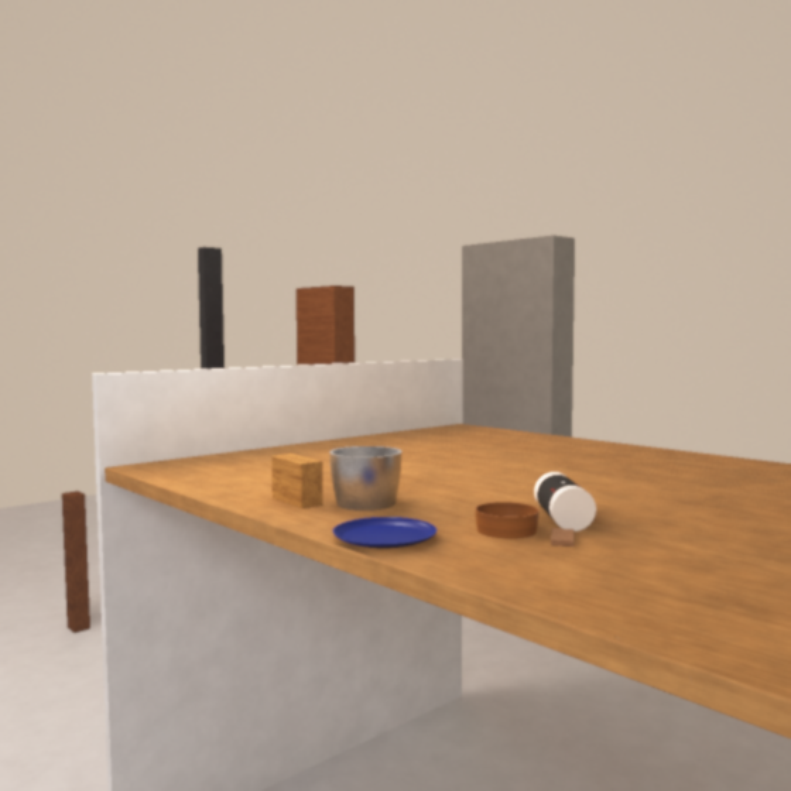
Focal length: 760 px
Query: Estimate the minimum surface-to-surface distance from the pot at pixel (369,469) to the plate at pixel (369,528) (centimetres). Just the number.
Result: 8
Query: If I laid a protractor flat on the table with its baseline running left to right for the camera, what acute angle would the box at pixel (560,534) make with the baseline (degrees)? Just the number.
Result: 78
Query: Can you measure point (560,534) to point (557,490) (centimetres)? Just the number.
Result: 8
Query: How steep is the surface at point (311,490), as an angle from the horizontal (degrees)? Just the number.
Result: 90
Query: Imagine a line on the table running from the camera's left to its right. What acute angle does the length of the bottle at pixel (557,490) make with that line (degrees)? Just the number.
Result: 88
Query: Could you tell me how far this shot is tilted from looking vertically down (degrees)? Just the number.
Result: 85
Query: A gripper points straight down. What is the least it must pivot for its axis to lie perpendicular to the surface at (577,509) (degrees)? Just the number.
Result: 90
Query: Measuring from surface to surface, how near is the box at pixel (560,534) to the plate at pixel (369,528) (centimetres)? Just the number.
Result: 14
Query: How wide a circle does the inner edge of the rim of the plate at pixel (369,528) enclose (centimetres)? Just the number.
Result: 13
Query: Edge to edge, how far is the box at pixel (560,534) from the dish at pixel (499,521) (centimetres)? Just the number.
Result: 2
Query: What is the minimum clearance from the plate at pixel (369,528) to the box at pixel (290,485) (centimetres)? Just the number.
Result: 14
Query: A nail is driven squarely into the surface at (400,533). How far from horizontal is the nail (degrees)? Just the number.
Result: 89
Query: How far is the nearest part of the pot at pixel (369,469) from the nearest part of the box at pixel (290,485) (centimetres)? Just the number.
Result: 1
